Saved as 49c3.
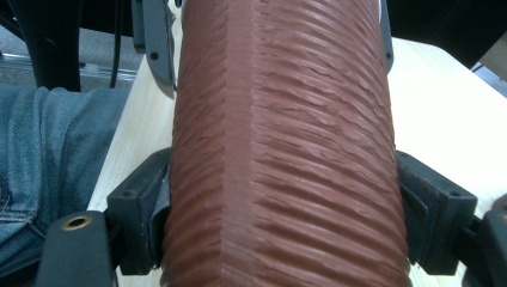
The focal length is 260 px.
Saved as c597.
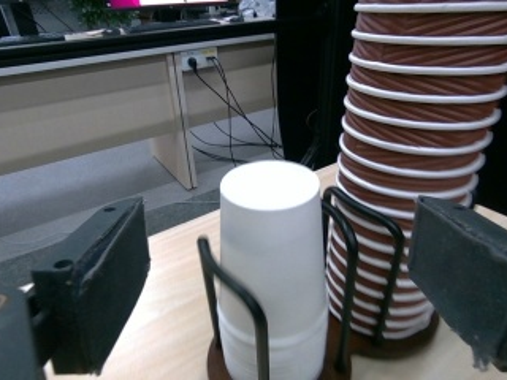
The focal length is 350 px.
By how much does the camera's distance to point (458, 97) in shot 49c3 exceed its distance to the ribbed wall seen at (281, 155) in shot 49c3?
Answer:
By about 347 mm.
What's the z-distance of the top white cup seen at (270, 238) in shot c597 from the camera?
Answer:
About 173 mm from the camera.
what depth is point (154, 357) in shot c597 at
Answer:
Its depth is about 275 mm.
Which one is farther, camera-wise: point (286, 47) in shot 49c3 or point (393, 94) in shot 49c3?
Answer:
Point (393, 94) in shot 49c3 is further.
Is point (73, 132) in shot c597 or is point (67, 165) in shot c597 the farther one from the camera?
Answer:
Point (67, 165) in shot c597 sits farther back.
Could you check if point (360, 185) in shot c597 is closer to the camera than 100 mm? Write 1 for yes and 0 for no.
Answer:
0
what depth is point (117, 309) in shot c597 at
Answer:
That's 77 mm.
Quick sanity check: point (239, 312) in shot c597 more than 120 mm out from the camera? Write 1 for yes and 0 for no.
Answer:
1
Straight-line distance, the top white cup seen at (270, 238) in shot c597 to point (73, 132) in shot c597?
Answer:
About 1414 mm apart.
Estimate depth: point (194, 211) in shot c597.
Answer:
Roughly 1596 mm.
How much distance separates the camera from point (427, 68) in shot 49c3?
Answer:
That's 454 mm.
